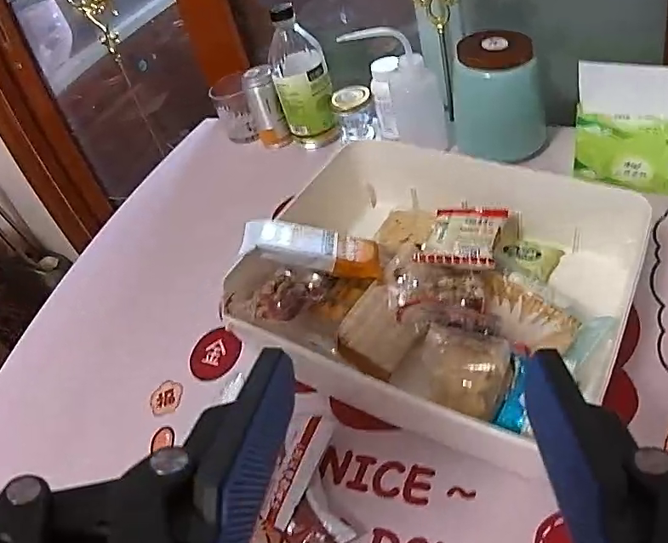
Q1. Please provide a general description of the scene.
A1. A white, open tray holding an assortment of packaged snacks sits on a pink surface decorated with red printed designs and lettering. Behind it stand several containers, including a glass, a can, bottles, jars and a green and white box. The two dark jaws of a gripper are visible in the foreground, with another packet lying between them.

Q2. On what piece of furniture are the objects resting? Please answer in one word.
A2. Table

Q3. Taking depth into account, what's the distance between the teal canister located at (497, 98) and the green tissue pack located at (633, 145)? Use cm.
A3. 15.6

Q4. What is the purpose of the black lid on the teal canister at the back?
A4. The lid is brown, not black; it covers the canister.

